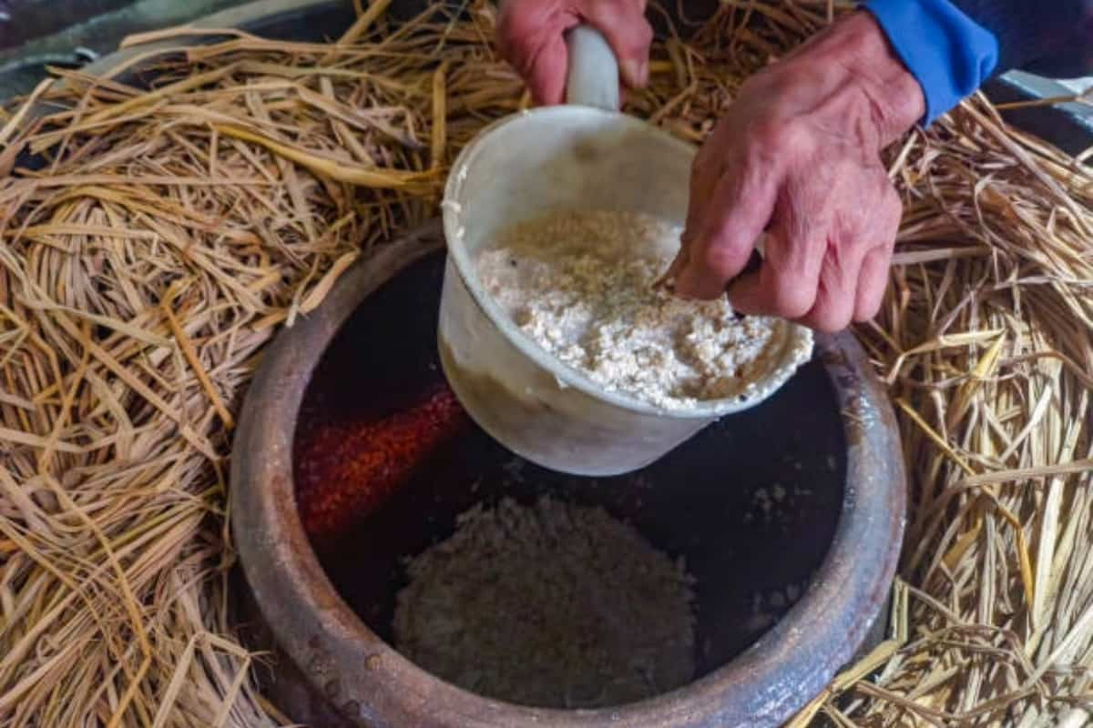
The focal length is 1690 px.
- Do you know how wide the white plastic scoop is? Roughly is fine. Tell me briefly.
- roughly 157 mm
